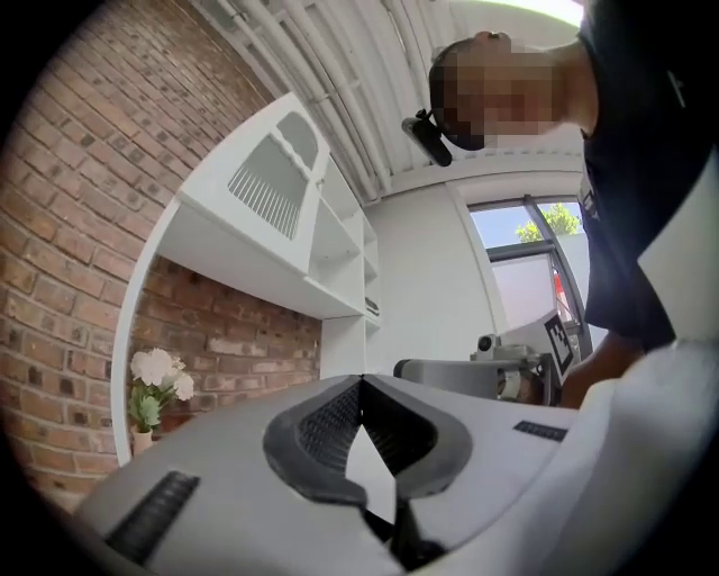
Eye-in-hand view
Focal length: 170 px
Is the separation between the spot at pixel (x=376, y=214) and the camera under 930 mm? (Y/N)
N.
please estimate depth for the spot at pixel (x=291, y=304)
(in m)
Roughly 0.611 m.
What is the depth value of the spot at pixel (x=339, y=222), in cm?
Looks like 67.7 cm.
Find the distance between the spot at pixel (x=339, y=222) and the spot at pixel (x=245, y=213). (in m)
About 0.460 m, straight-line.
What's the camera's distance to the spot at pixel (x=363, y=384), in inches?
Estimated at 3.8 in.
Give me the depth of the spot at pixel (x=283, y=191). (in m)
It's about 0.371 m away.
